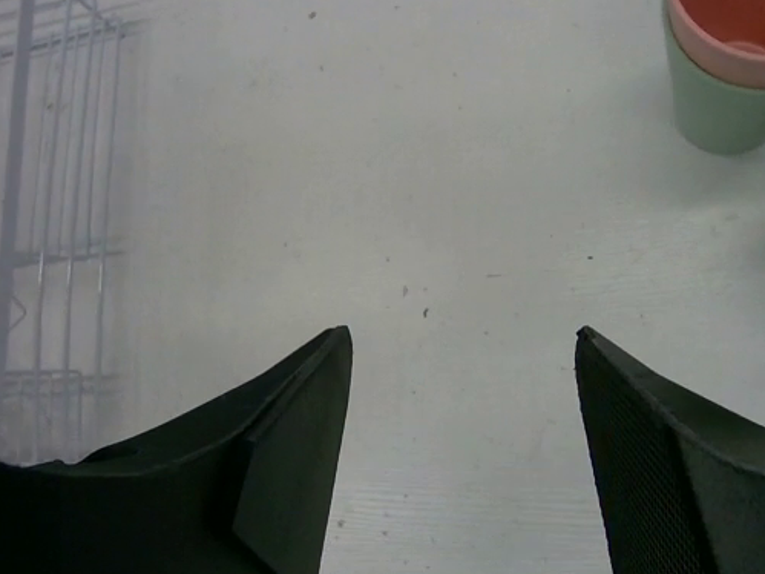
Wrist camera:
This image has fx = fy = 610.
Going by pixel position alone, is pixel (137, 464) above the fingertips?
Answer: No.
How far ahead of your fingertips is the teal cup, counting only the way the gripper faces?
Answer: 6.3 inches.
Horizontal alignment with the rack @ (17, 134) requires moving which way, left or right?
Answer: Left.
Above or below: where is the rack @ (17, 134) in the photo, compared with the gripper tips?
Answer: Above.
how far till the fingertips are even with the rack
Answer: 9.3 inches.
